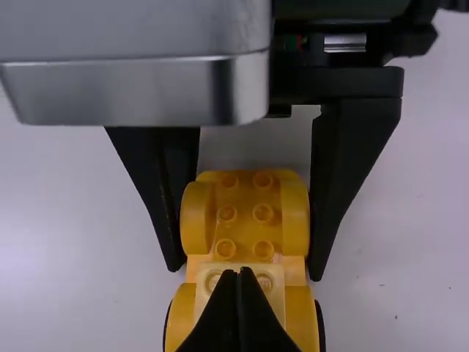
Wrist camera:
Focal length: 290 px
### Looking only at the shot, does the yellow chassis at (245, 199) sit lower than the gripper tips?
no

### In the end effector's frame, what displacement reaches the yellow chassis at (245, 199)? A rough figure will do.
0.00 meters right; 0.01 meters up; 0.04 meters forward

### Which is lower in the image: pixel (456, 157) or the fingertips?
the fingertips

